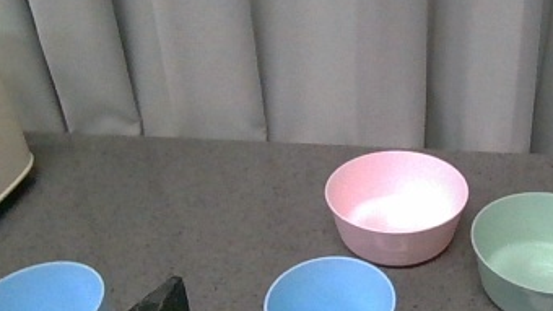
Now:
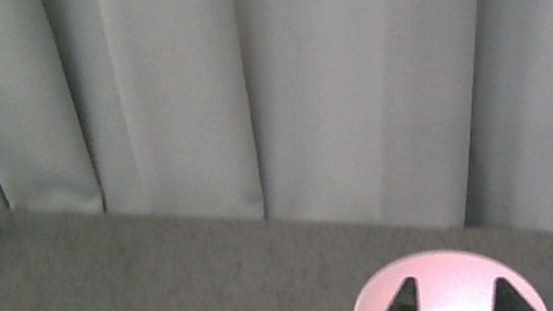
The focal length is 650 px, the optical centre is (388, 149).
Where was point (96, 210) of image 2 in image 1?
[136, 134]
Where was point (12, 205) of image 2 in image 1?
[70, 130]
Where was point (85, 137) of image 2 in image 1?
[130, 75]
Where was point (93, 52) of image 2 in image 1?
[139, 6]
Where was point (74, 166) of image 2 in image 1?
[120, 97]
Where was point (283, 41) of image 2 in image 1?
out of view
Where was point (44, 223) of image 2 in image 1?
[96, 142]
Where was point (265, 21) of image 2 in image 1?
out of view
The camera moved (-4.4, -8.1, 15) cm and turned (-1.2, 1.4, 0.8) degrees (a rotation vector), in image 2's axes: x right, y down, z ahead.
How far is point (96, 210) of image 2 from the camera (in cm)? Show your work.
Match in image 1: (136, 134)
Lens distortion: small
Without the rotation = (136, 134) rotated by (1.2, -1.4, -0.8) degrees = (117, 124)
Disparity in y = 124 - 210 = -86 px
Pixels from centre = 124 - 149 = -25 px
Depth = (focal length × move down - pixels from centre × move ahead) / disparity = (650 × (-8.1) - (-25) × 15) / (-86) = (-5265 - (-375)) / (-86) = -4890 / (-86) = 56.9 cm
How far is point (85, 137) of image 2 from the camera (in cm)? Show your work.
Match in image 1: (130, 75)
Lens distortion: small
Without the rotation = (130, 75) rotated by (1.2, -1.4, -0.8) degrees = (110, 64)
Disparity in y = 64 - 137 = -73 px
Pixels from centre = 64 - 149 = -85 px
Depth = (focal length × move down - pixels from centre × move ahead) / disparity = (650 × (-8.1) - (-85) × 15) / (-73) = (-5265 - (-1275)) / (-73) = -3990 / (-73) = 54.7 cm
